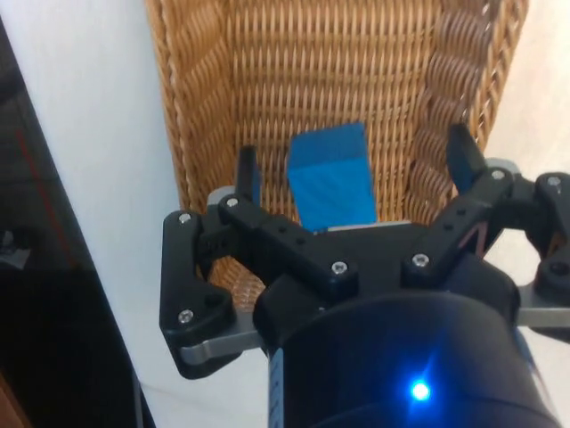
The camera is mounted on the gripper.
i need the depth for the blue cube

roughly 32.9 cm

